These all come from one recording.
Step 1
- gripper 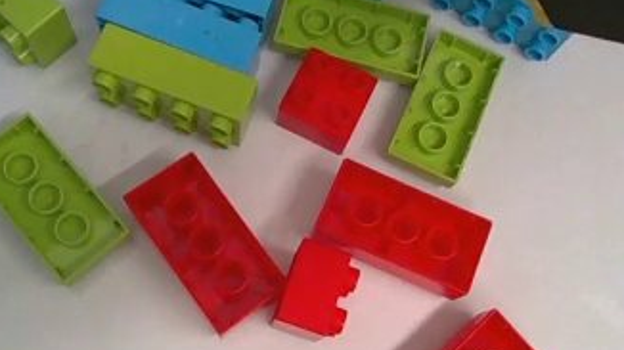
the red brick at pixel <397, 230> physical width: 3.4 centimetres
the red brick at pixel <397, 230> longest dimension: 6.5 centimetres
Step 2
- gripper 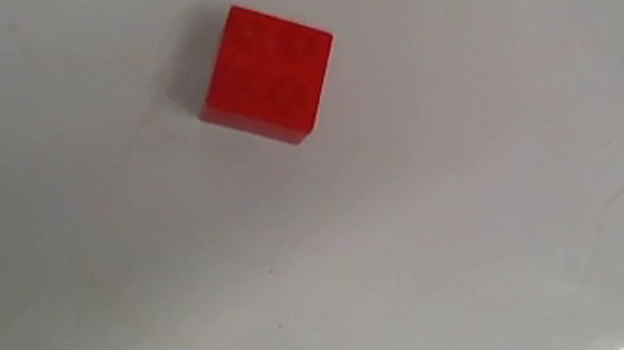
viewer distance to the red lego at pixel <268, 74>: 21.6 centimetres
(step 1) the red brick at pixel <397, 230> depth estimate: 29.1 centimetres
